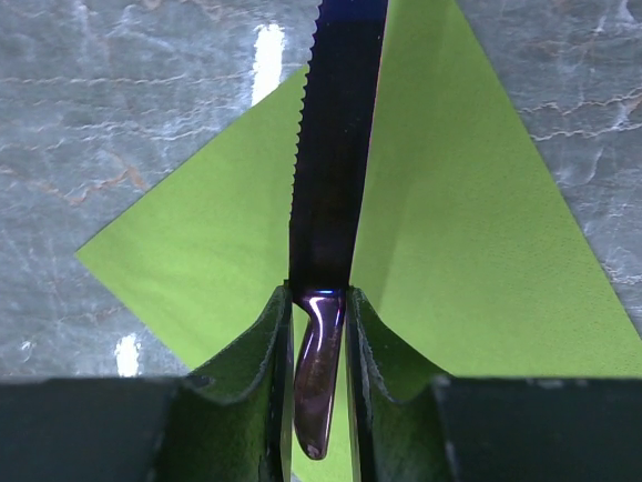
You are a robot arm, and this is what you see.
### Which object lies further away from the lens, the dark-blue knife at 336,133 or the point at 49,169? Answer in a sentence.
Between the point at 49,169 and the dark-blue knife at 336,133, the one that lies farther from the camera is the point at 49,169.

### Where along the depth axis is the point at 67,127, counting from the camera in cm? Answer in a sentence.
From the lens, the point at 67,127 is about 18.2 cm away.

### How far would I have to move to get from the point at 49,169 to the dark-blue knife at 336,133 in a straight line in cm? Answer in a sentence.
The distance separating the point at 49,169 and the dark-blue knife at 336,133 is roughly 14.9 cm.

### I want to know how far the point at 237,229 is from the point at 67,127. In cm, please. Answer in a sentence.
The point at 237,229 and the point at 67,127 sit about 8.3 cm from each other.

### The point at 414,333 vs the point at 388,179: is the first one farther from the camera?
yes

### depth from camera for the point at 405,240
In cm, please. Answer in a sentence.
Looking through the camera, the point at 405,240 is about 17.6 cm away.

